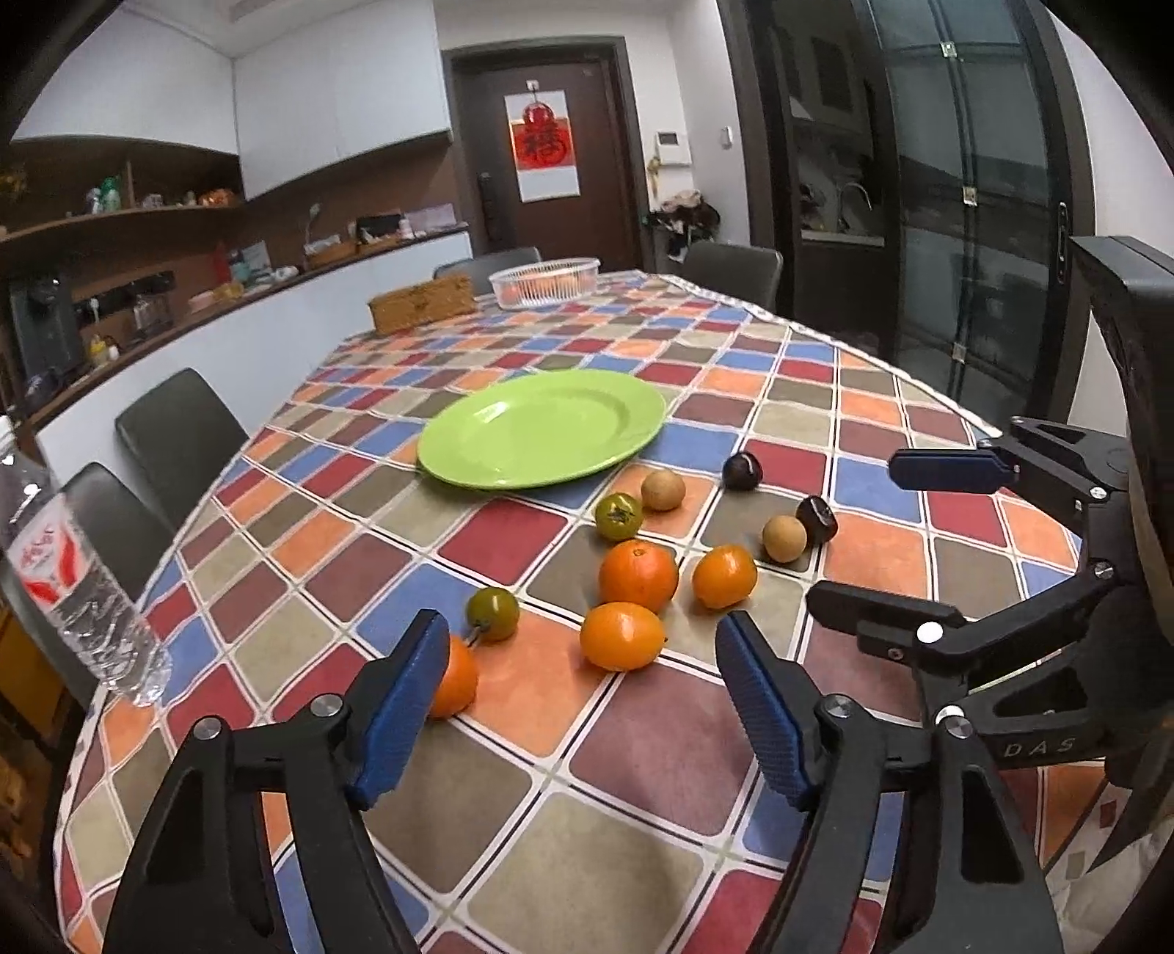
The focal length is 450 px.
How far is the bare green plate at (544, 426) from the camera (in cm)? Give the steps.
Physical size ≈ 21.7 cm
Edges: (416, 453), (668, 405)
Size in the image = √((668 - 416)² + (453 - 405)²) = 257 px
Distance from the camera = focal length · physical size / size in the image = 450 · 21.7 / 257 = 38.0 cm
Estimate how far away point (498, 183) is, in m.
1.971
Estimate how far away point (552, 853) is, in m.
0.132
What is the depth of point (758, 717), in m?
0.084
